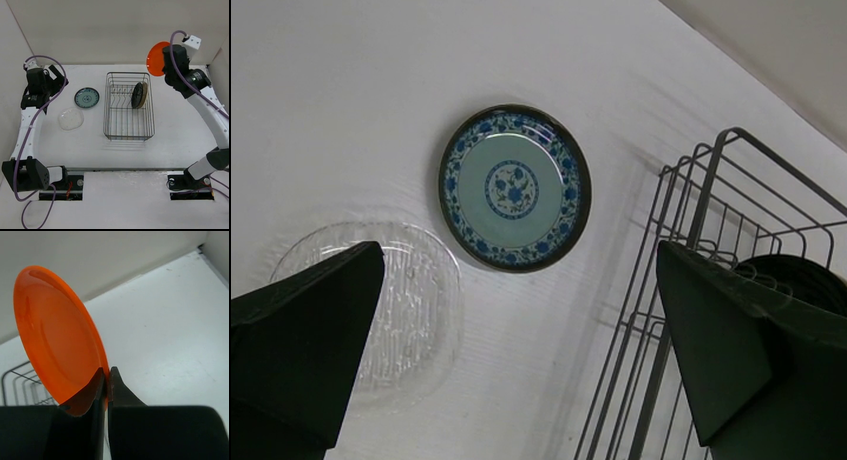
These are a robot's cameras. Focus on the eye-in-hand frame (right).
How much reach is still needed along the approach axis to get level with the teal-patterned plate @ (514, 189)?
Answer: 0.193 metres
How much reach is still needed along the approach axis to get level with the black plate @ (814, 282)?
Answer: 0.141 metres
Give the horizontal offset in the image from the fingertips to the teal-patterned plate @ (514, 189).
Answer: 0.011 metres left
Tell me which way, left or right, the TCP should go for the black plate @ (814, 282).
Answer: right
